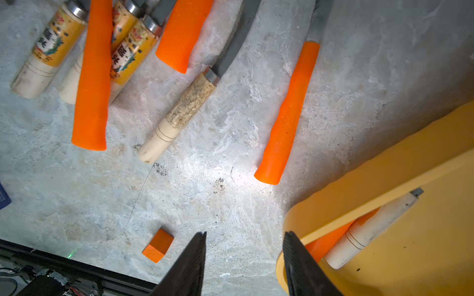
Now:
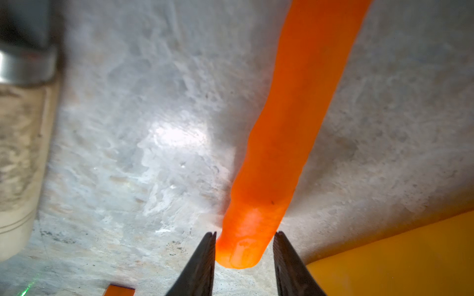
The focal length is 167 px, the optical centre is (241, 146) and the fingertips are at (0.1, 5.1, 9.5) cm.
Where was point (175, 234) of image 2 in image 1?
[223, 172]
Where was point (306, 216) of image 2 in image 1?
[292, 162]
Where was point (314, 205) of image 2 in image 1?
[294, 154]
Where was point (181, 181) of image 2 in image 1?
[237, 133]
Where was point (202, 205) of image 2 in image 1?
[242, 149]
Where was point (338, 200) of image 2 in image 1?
[305, 152]
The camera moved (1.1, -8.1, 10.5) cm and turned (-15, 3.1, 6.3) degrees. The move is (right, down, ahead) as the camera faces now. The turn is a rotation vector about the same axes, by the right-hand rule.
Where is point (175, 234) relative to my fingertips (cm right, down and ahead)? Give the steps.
Same point in image 1: (223, 172)
Lens distortion: small
Without the rotation = (223, 172) rotated by (15, -3.1, -6.3) degrees = (214, 130)
Disparity in y = 130 − 234 = -104 px
Pixels from centre = 130 − 146 = -16 px
Depth = (focal length × move down − pixels from centre × move ahead) ÷ disparity = (167 × (-8.1) − (-16) × 10.5) ÷ (-104) = (-1352.7 − (-168)) ÷ (-104) = -1184.7 ÷ (-104) = 11.4 cm
Right of the camera ≈ -4.5 cm
Down from the camera ≈ 5.6 cm
Offset = (right, down, depth) − fingertips = (-4.5, 5.6, 11.4) − (0.1, 5.1, 9.5) = (-4.6, 0.5, 1.9) cm
Between the fingers? maybe
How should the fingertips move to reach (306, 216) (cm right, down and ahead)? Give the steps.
Same point in image 1: (292, 162)
Lens distortion: small
Without the rotation = (292, 162) rotated by (15, -3.1, -6.3) degrees = (282, 113)
Disparity in y = 113 − 216 = -103 px
Pixels from centre = 113 − 146 = -33 px
Depth = (focal length × move down − pixels from centre × move ahead) ÷ disparity = (167 × (-8.1) − (-33) × 10.5) ÷ (-103) = (-1352.7 − (-346.5)) ÷ (-103) = -1006.2 ÷ (-103) = 9.8 cm
Right of the camera ≈ 3.8 cm
Down from the camera ≈ 3.8 cm
Offset = (right, down, depth) − fingertips = (3.8, 3.8, 9.8) − (0.1, 5.1, 9.5) = (3.7, -1.3, 0.3) cm
Between the fingers? maybe
